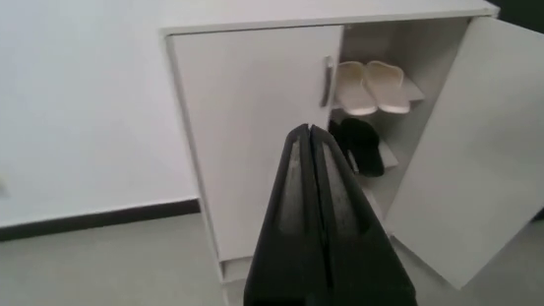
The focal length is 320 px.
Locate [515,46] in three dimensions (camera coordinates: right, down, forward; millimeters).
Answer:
(395, -172, 504)

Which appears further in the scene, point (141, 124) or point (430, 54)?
point (141, 124)

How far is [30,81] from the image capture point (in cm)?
76.3

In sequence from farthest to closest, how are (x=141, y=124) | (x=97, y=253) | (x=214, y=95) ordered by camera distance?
(x=97, y=253) > (x=141, y=124) > (x=214, y=95)

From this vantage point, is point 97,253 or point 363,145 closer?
point 363,145

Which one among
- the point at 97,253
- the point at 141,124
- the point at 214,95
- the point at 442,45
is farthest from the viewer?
the point at 97,253

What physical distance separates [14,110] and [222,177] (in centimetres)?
57.4

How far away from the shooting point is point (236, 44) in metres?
0.46

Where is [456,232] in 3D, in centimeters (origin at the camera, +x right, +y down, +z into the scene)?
(44.7, 19.3, 76.5)

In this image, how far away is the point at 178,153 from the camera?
3.246ft

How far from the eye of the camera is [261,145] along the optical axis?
0.61m

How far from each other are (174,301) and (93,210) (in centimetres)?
41.1

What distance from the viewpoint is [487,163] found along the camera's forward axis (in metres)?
0.63

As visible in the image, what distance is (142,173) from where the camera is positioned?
1024mm

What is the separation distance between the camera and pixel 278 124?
58.5 centimetres

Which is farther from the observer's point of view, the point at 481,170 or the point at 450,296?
the point at 450,296

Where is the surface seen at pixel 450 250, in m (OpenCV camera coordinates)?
(0.453, 0.248, 0.806)

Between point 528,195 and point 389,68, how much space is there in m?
0.37

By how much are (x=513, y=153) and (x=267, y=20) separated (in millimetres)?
511

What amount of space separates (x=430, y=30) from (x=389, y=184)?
0.45 metres

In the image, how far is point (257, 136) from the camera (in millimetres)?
593

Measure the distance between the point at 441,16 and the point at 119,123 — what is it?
0.79m

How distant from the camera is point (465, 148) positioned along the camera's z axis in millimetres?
654
